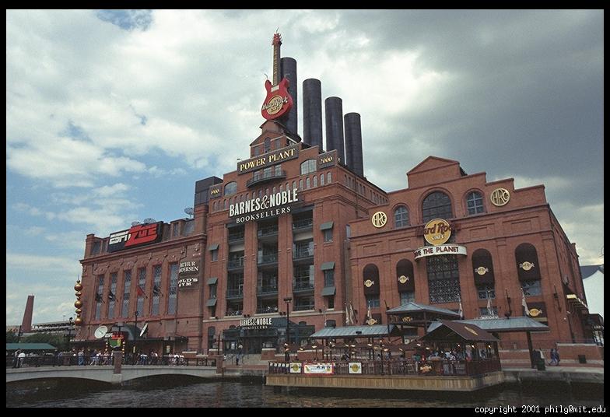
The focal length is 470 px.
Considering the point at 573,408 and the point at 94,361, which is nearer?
the point at 573,408

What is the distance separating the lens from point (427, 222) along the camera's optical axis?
50.9 metres

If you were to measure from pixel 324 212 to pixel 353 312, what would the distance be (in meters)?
13.4

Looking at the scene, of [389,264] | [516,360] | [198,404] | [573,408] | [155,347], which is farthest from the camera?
[155,347]

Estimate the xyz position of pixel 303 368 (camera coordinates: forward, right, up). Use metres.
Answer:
(34.94, -0.14, -11.88)

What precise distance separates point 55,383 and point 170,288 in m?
22.1

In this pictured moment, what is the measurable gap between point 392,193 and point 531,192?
14485mm

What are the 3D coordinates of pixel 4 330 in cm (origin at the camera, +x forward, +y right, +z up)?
(1393, -891, -361)

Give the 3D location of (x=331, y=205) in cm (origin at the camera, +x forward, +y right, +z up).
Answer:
(5894, 336, 34)

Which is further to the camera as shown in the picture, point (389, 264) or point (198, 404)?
point (389, 264)

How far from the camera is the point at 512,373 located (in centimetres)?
3462

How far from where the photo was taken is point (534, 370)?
34.1 metres

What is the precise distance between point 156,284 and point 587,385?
194 ft

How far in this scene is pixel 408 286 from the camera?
50.5 metres

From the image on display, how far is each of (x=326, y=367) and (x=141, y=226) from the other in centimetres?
5423

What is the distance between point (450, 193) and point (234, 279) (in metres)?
32.3

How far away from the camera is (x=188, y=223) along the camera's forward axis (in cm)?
7431

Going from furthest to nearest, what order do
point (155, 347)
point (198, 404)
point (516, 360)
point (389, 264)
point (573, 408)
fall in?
1. point (155, 347)
2. point (389, 264)
3. point (516, 360)
4. point (198, 404)
5. point (573, 408)

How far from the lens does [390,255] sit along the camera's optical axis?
2063 inches

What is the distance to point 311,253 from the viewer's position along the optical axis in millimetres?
60219

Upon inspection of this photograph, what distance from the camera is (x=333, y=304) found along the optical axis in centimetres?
5588

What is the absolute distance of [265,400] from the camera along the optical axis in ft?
106

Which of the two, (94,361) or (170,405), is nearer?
(170,405)
